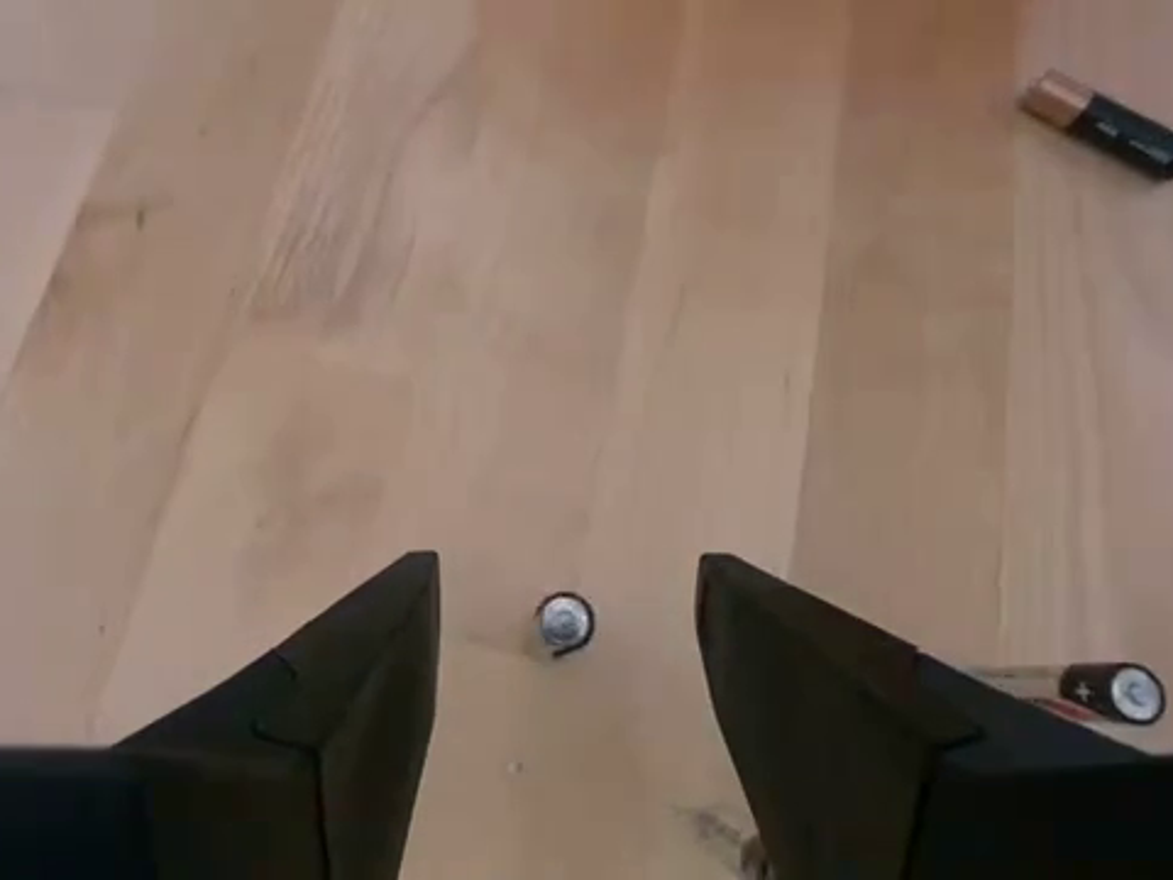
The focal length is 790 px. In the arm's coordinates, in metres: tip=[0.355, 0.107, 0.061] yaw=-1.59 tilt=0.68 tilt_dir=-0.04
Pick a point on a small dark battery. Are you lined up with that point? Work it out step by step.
Small dark battery: at (1061, 101)
Spot straight below the gripper: (554, 637)
Error right in the picture ~ 0.139 m
Error up in the picture ~ 0.140 m
Picture right, in the arm's axes = (cos(yaw), sin(yaw)) = (cos(-1.59), sin(-1.59)) = (-0.019, -1.000)
Picture up, in the arm's axes = (-sin(yaw), cos(yaw)) = (1.000, -0.019)
Move = error right * picture right + error up * picture up = 0.139 * (-0.019, -1.000) + 0.140 * (1.000, -0.019) = (0.137, -0.142) m
Goal = tip + move = (0.355, 0.107) + (0.137, -0.142) = (0.492, -0.035) m
Length of the move = sqrt(0.137**2 + (-0.142)**2) = 0.197 m
Lined up (within 0.02 m)? 0.197 >= 0.02, so no
